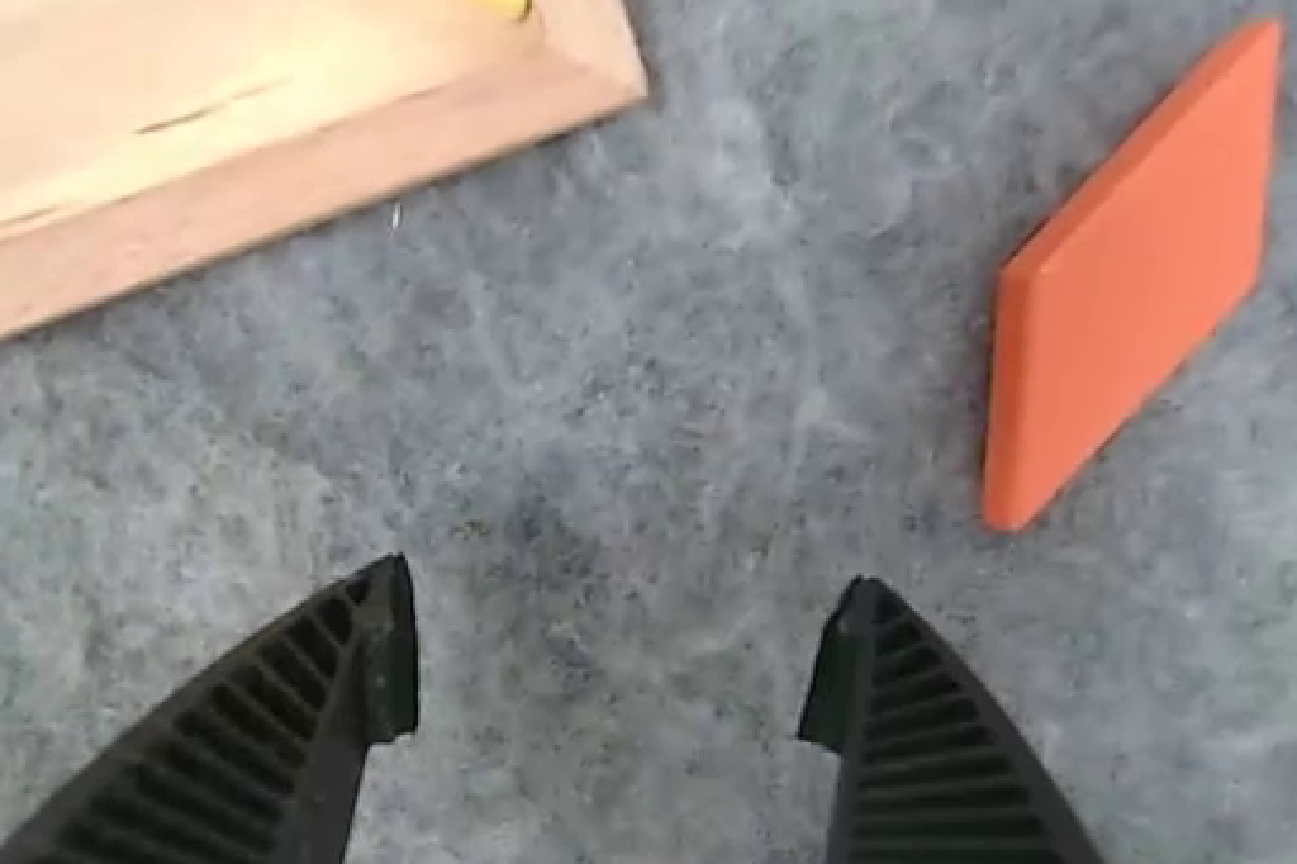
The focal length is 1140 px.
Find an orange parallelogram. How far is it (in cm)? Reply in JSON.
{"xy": [1136, 279], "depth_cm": 15.3}
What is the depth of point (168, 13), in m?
0.134
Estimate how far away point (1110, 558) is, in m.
0.167
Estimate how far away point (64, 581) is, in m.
0.143
